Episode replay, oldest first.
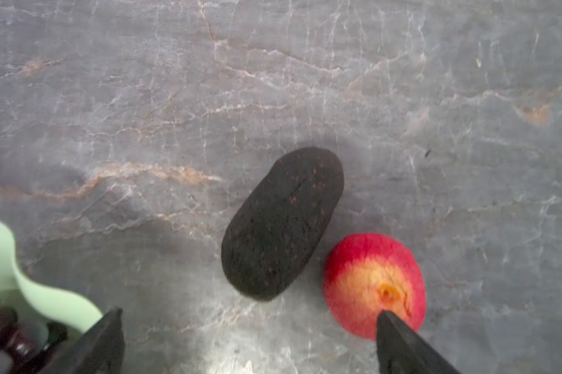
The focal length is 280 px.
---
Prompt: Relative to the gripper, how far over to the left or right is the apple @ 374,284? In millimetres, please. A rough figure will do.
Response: Something like 62 millimetres right.

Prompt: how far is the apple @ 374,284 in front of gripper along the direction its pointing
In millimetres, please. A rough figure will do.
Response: That'd be 33 millimetres.

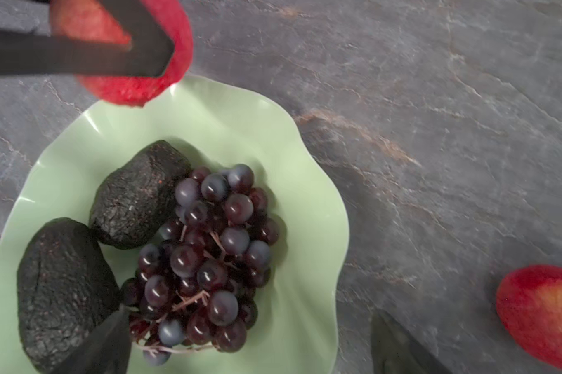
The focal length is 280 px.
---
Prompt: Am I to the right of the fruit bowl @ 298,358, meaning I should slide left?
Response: no

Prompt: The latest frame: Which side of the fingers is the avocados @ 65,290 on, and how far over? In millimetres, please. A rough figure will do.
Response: Around 99 millimetres left.

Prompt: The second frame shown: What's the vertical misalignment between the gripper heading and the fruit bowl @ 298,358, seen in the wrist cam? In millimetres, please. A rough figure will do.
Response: 68 millimetres down in the wrist view.

